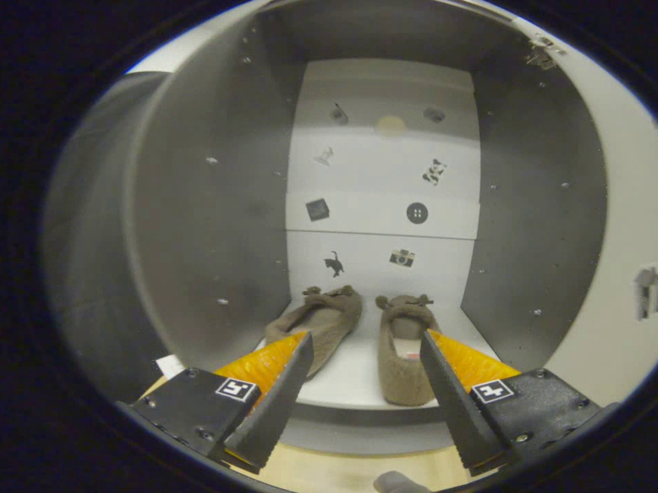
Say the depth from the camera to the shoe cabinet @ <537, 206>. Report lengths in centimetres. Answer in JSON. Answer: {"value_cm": 16.8}
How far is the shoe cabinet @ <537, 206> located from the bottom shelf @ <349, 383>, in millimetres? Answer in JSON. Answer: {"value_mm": 323}
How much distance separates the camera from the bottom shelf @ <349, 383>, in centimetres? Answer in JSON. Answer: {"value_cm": 19.2}
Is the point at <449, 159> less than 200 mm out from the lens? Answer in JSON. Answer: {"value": false}
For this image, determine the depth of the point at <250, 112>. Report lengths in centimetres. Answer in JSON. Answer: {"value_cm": 20.9}
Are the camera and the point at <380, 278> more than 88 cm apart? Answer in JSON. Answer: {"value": false}
